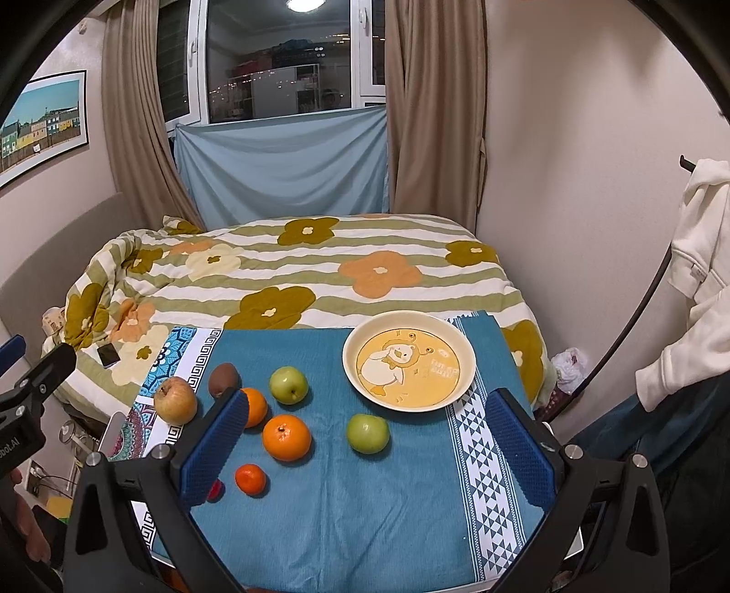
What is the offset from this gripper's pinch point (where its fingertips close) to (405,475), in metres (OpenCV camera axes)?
(0.048, 0.164, 0.170)

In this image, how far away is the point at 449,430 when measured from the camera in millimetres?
346

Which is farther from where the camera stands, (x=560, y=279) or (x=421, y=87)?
(x=421, y=87)

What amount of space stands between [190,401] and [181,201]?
62.84 inches

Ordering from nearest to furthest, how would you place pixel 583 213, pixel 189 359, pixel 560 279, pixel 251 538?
1. pixel 251 538
2. pixel 189 359
3. pixel 583 213
4. pixel 560 279

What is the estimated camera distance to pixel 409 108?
110.0 cm

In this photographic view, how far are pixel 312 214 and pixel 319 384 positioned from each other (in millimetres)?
1430

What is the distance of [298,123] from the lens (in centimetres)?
127.3

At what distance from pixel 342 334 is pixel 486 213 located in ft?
4.018

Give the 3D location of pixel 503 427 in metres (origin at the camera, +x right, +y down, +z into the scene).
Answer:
(0.054, 0.046, 0.095)

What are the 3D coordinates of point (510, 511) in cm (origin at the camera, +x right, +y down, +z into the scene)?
(17.7, 24.3, 24.3)

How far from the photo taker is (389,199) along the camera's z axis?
60.16 inches

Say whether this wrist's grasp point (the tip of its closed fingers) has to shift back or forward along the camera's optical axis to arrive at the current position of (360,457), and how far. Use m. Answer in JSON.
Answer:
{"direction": "forward", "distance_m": 0.191}

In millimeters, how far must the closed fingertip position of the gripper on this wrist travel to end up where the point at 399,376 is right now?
297

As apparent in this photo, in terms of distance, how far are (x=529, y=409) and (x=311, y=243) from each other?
104.2cm

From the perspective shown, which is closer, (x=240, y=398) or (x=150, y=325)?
(x=240, y=398)

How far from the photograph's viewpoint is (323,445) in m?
0.333

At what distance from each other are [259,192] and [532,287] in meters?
1.547

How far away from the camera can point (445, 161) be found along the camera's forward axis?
53.45 inches

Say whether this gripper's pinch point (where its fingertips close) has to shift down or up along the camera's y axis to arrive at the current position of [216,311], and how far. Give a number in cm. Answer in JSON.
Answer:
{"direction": "up", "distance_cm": 3.8}

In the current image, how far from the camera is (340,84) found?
1.180 m

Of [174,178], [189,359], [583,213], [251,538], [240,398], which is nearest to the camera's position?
[240,398]

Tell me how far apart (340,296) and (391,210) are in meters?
0.893

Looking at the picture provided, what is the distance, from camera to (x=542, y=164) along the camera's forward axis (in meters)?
0.817

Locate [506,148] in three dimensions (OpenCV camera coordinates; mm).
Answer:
(657, -764, 1020)

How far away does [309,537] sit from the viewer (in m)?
0.236

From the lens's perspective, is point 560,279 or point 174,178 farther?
point 174,178
